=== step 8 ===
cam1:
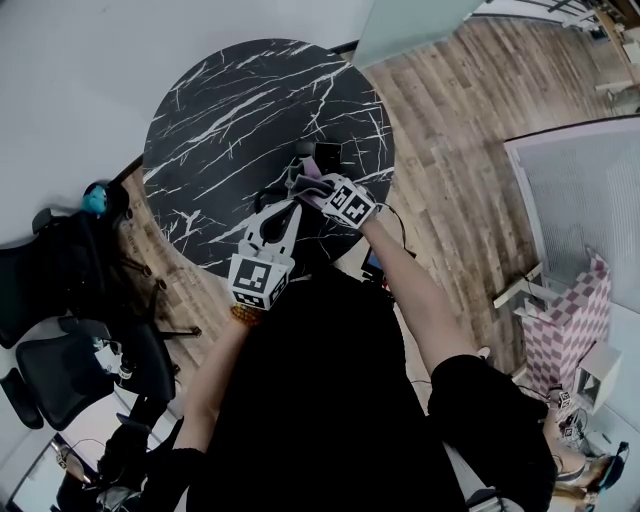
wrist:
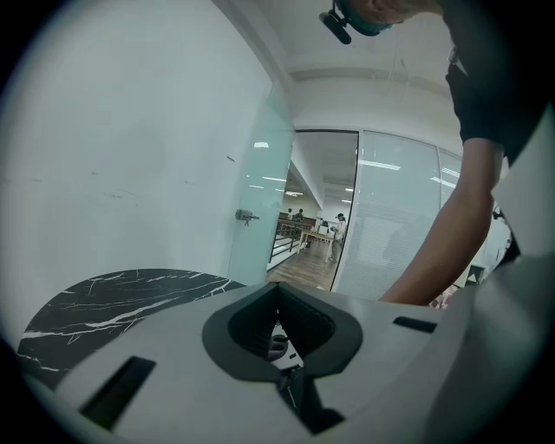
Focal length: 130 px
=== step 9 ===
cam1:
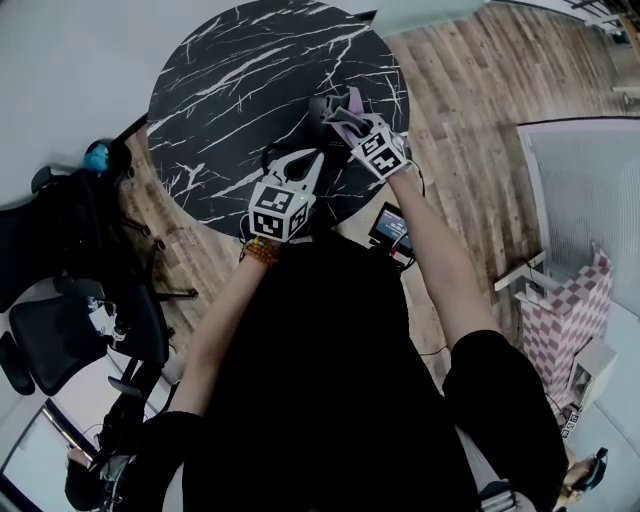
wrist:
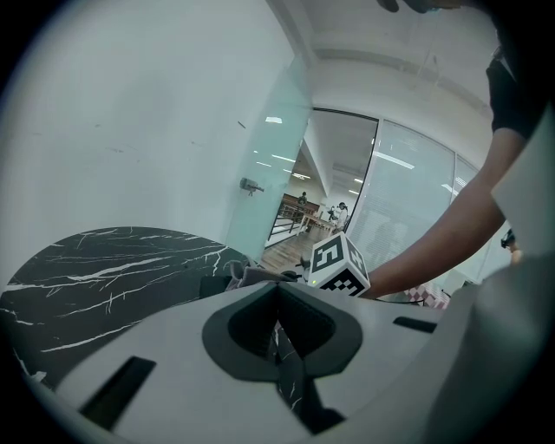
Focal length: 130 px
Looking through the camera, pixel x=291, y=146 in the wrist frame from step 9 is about 1412 mm away.
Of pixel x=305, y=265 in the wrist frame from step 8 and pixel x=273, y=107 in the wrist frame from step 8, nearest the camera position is pixel x=273, y=107 in the wrist frame from step 8.
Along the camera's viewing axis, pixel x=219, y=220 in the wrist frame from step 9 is 990 mm out.
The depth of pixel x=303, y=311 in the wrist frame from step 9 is 72 mm.
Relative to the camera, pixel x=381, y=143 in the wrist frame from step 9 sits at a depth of 1124 mm.
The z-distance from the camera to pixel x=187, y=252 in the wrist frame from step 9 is 417 mm.
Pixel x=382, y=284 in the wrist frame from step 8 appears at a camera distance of 1186 mm.
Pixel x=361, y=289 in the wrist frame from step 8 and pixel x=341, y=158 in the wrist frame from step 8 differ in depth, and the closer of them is pixel x=361, y=289 in the wrist frame from step 8.
